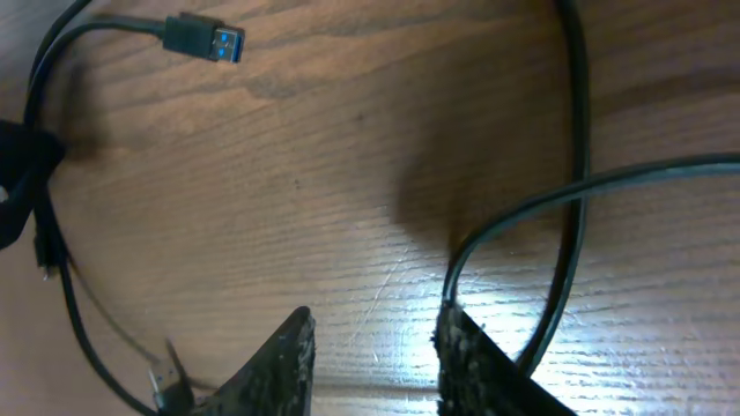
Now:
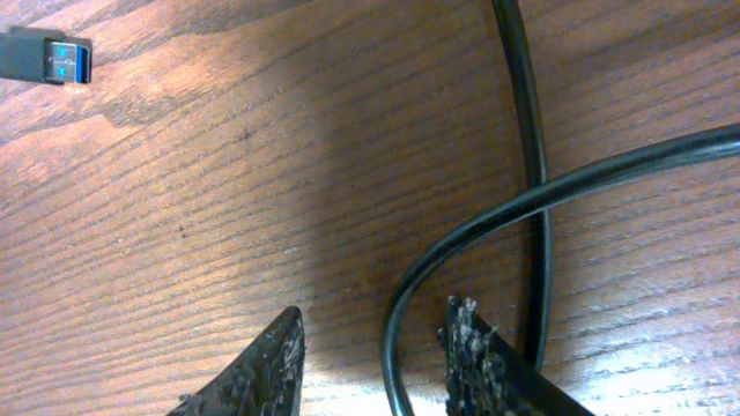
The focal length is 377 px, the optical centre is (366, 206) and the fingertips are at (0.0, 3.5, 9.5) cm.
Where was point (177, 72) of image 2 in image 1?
[310, 63]
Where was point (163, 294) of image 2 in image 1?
[275, 229]
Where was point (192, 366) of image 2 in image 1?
[290, 286]
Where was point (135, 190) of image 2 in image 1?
[264, 148]
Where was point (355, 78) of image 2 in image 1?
[452, 86]
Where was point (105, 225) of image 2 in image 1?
[235, 173]
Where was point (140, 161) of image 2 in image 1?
[271, 126]
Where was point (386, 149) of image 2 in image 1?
[468, 142]
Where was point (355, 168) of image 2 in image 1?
[442, 153]
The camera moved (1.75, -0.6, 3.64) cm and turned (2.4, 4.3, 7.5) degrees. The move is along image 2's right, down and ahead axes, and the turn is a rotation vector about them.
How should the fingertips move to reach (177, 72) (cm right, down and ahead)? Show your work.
Same point in image 1: (310, 63)
Lens distortion: small
With the camera's turn undone = (310, 63) rotated by (-2.4, -4.3, -7.5) degrees = (264, 89)
Parallax in x = 264 - 177 = 87 px
Pixels from centre = 264 - 366 = -102 px
Depth = (focal length * move right - pixels from centre * move ahead) / parallax = (377 * 1.75 - (-102) * 3.64) / 87 = (659.75 - (-371.28)) / 87 = 1031.03 / 87 = 11.9 cm
Right of the camera = (x - centre x) * depth / focal length = (177 - 366) * 11.9 / 377 = -6.0 cm
Down from the camera = (y - centre y) * depth / focal length = (72 - 206) * 11.9 / 377 = -4.2 cm
From the fingertips = (right, down, depth) - fingertips = (-6.0, -4.2, 11.9) - (0.0, 3.5, 9.5) = (-6.0, -7.7, 2.4) cm
Between the fingers? no
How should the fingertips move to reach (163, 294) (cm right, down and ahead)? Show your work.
Same point in image 1: (275, 229)
Lens distortion: small
With the camera's turn undone = (275, 229) rotated by (-2.4, -4.3, -7.5) degrees = (249, 259)
Parallax in x = 249 - 163 = 86 px
Pixels from centre = 249 - 366 = -117 px
Depth = (focal length * move right - pixels from centre * move ahead) / parallax = (377 * 1.75 - (-117) * 3.64) / 86 = (659.75 - (-425.88)) / 86 = 1085.63 / 86 = 12.6 cm
Right of the camera = (x - centre x) * depth / focal length = (163 - 366) * 12.6 / 377 = -6.8 cm
Down from the camera = (y - centre y) * depth / focal length = (294 - 206) * 12.6 / 377 = 2.9 cm
From the fingertips = (right, down, depth) - fingertips = (-6.8, 2.9, 12.6) - (0.0, 3.5, 9.5) = (-6.8, -0.6, 3.1) cm
Between the fingers? no
